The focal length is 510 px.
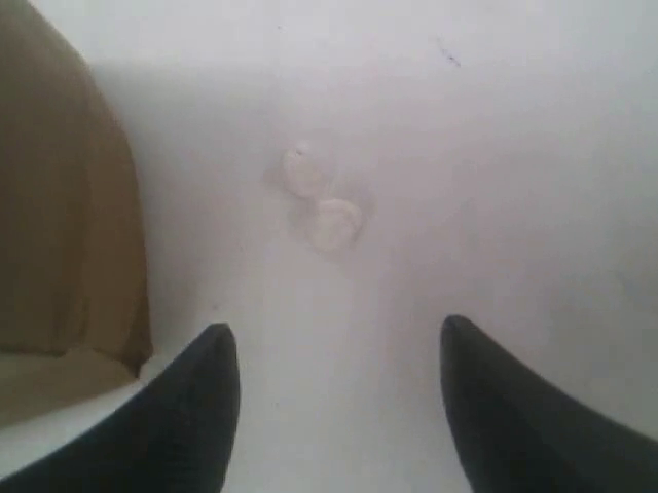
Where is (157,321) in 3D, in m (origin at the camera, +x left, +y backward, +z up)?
(0.068, -0.205, -0.039)

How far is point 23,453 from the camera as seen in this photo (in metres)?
0.20

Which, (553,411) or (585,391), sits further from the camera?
(585,391)

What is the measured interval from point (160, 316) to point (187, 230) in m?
0.04

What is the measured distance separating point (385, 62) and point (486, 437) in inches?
6.82

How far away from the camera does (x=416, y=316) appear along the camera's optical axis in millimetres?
193

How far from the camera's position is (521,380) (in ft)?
0.29

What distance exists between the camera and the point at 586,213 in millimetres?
196

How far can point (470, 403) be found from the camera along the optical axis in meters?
0.10

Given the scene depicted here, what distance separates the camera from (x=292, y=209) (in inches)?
8.31

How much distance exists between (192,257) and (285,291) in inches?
1.66

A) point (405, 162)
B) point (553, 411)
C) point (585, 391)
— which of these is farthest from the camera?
point (405, 162)

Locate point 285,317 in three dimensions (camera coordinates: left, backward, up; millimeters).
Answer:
(17, -199, -37)

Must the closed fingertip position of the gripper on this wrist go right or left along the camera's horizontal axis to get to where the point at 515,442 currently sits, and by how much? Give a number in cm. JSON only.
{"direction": "right", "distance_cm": 2.6}

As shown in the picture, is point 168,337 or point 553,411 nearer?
point 553,411

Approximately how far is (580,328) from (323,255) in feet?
0.32

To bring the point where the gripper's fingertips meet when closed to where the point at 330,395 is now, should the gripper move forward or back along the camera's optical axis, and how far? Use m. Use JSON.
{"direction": "forward", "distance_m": 0.070}

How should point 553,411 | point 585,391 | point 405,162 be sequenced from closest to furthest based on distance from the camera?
point 553,411 < point 585,391 < point 405,162

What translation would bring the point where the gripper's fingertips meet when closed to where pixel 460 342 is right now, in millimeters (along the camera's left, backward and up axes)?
(-25, 18, 10)

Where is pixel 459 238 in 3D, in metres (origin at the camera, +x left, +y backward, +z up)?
(-0.052, -0.199, -0.006)

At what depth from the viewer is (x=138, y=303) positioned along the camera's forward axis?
0.20 m

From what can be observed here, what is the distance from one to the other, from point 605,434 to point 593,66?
0.19m

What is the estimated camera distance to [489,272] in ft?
0.64

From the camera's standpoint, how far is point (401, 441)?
0.18m

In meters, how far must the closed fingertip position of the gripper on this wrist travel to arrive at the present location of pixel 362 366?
0.07

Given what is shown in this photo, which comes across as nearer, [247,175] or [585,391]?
[585,391]

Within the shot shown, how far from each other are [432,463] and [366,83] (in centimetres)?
15.3
